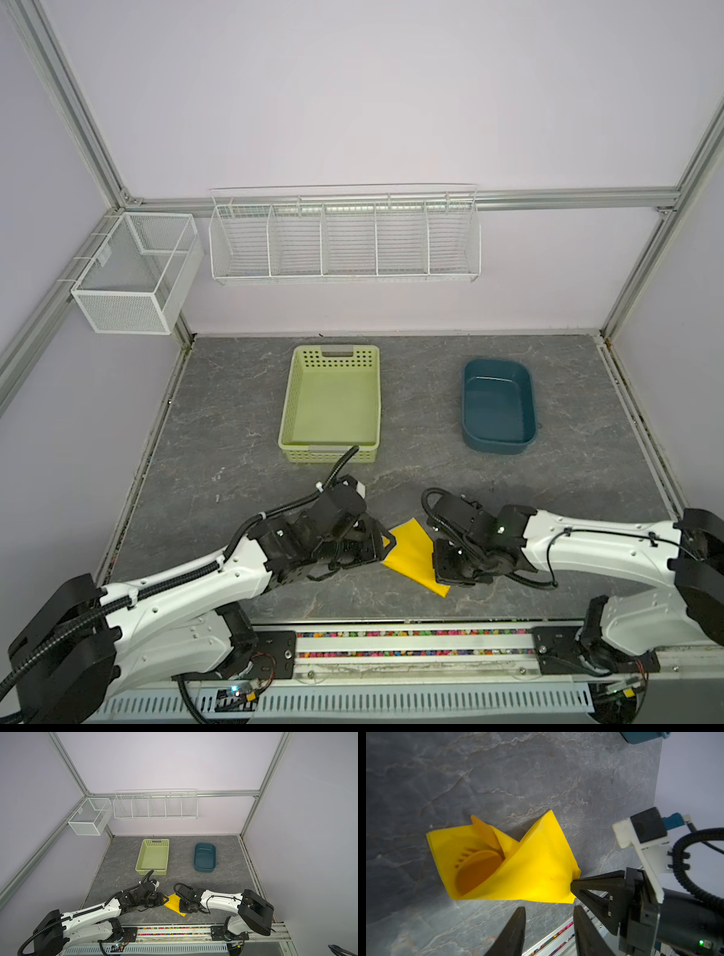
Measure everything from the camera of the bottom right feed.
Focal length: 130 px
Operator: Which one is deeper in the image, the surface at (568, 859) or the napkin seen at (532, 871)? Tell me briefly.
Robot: I think the surface at (568, 859).
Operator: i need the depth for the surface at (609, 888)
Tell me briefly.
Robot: I'd say 15.6 centimetres.
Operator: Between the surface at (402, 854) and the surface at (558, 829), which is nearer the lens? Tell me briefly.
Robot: The surface at (402, 854) is closest.
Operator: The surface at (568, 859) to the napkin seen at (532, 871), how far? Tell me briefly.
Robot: About 7.3 centimetres.
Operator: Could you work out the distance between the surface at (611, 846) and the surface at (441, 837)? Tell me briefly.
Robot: I'd say 31.5 centimetres.
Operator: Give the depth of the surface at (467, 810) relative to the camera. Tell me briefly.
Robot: Its depth is about 11.4 centimetres.
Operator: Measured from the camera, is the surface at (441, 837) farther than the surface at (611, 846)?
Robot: no
